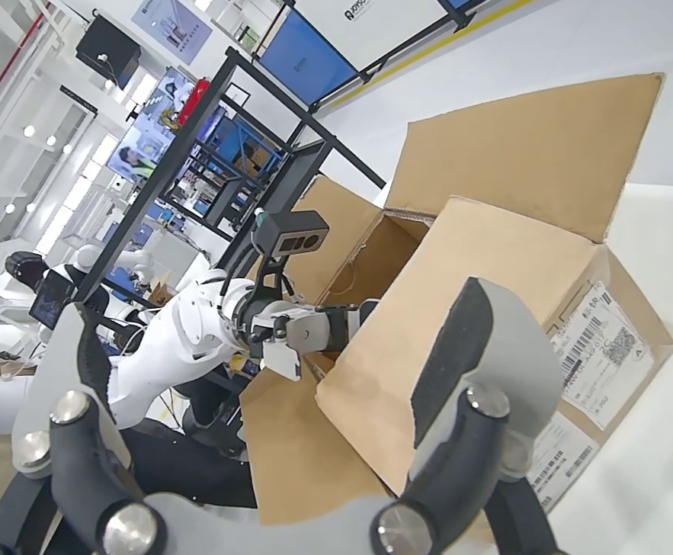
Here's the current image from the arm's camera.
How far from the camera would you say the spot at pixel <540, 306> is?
Roughly 27.5 cm from the viewpoint.
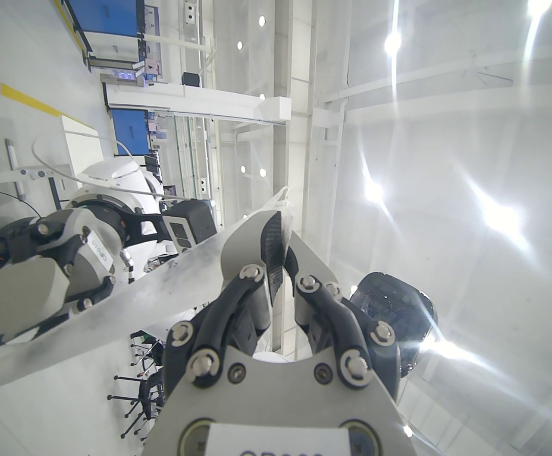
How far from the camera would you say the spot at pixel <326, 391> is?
Roughly 5.5 cm from the viewpoint.
